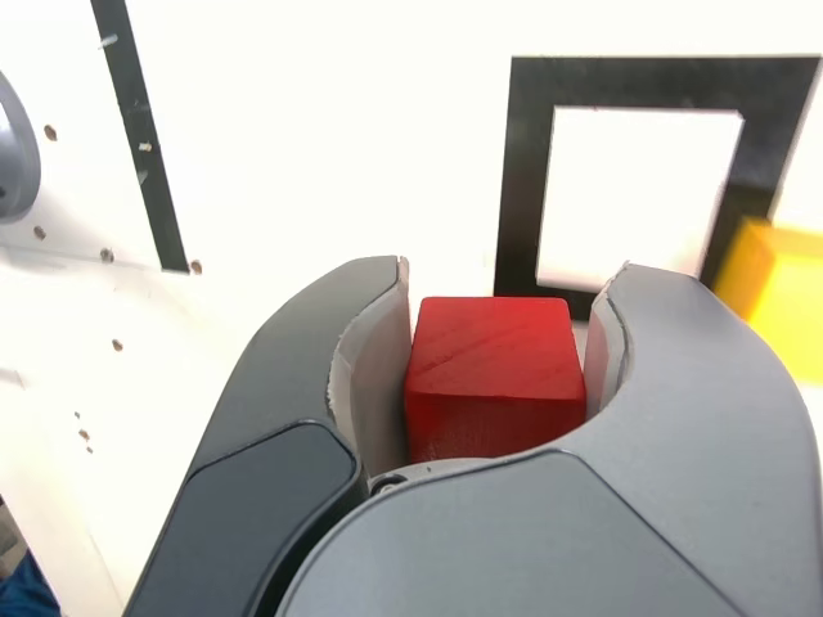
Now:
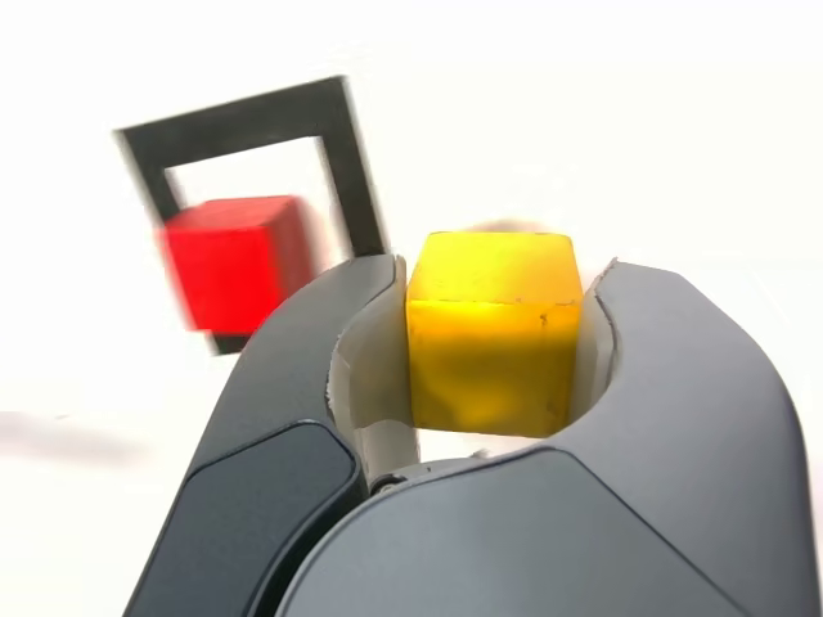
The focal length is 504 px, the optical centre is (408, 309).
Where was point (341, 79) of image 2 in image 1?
[822, 60]
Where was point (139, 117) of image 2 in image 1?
[556, 49]
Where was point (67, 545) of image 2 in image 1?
hidden
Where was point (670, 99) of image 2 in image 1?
out of view
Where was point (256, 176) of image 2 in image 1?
[653, 143]
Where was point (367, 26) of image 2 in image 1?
out of view
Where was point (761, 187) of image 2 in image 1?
out of view
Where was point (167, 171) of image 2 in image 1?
[556, 113]
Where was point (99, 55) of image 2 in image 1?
out of view
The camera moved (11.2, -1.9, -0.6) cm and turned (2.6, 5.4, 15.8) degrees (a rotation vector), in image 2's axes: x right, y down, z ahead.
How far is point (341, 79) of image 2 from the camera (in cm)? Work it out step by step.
Match in image 1: (822, 60)
Lens distortion: small
With the camera's turn undone = (822, 60) rotated by (-2.6, -5.4, -15.8) degrees = (669, 14)
Disparity in x = 669 − 341 = 328 px
Pixels from centre = 669 − 408 = 261 px
Depth = (focal length × move right − pixels from centre × move ahead) ÷ disparity = (504 × 11.2 − 261 × (-0.6)) ÷ 328 = (5644.8 − (-156.6)) ÷ 328 = 5801.4 ÷ 328 = 17.7 cm
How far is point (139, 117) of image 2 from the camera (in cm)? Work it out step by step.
Match in image 1: (556, 49)
Lens distortion: small
With the camera's turn undone = (556, 49) rotated by (-2.6, -5.4, -15.8) degrees = (434, 58)
Disparity in x = 434 − 139 = 295 px
Pixels from centre = 434 − 408 = 26 px
Depth = (focal length × move right − pixels from centre × move ahead) ÷ disparity = (504 × 11.2 − 26 × (-0.6)) ÷ 295 = (5644.8 − (-15.6)) ÷ 295 = 5660.4 ÷ 295 = 19.2 cm
